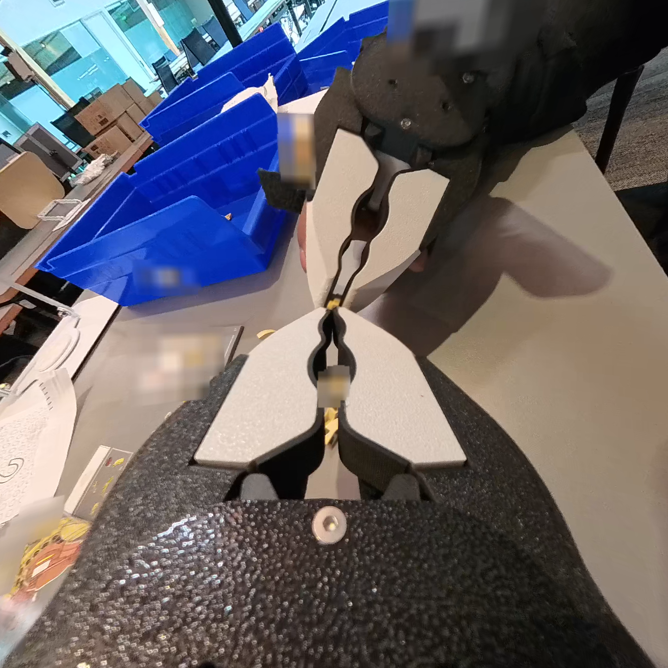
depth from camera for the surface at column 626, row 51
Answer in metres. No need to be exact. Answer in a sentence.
In camera coordinates, the surface at column 626, row 51 has a depth of 0.22 m.

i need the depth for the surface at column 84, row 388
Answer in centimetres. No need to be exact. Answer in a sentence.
Seen from the camera, the surface at column 84, row 388 lies at a depth of 34 cm.

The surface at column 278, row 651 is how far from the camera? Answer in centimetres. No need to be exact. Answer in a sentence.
From the viewpoint of this photo, the surface at column 278, row 651 is 4 cm away.

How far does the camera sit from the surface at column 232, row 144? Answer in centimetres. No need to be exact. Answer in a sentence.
In this image, the depth of the surface at column 232, row 144 is roughly 38 cm.

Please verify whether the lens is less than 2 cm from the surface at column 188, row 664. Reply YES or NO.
NO.

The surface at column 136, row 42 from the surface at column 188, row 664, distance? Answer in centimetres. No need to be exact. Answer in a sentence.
The Euclidean distance from the surface at column 136, row 42 to the surface at column 188, row 664 measures 777 cm.

